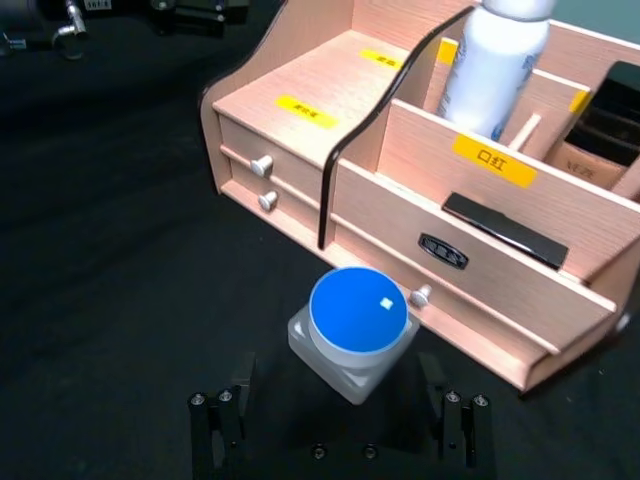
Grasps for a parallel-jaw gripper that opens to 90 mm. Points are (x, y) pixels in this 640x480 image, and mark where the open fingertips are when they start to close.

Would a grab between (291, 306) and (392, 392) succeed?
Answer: Yes

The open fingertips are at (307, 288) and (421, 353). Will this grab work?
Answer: Yes

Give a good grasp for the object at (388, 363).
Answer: [[274, 313], [417, 350]]

